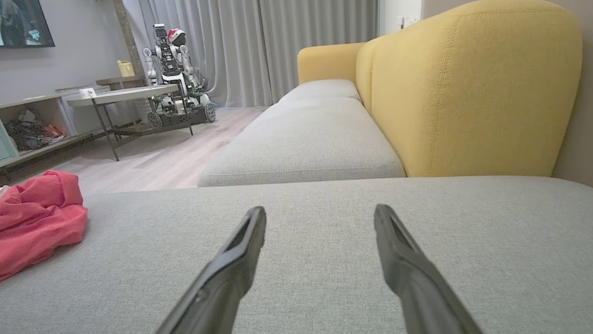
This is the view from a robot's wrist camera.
Would you say the point at (170, 162) sits under 1m away from the camera?
(A) No
(B) Yes
=> (A) No
Would you say the point at (180, 124) sits under 4m away from the camera?
(A) Yes
(B) No
=> (A) Yes
Would you say the point at (55, 124) sits under 1m away from the camera?
(A) No
(B) Yes
=> (A) No
Would you say the point at (27, 162) sits under 1m away from the camera?
(A) No
(B) Yes
=> (A) No
Would you say the point at (175, 129) sits under 4m away from the camera?
(A) Yes
(B) No
=> (A) Yes
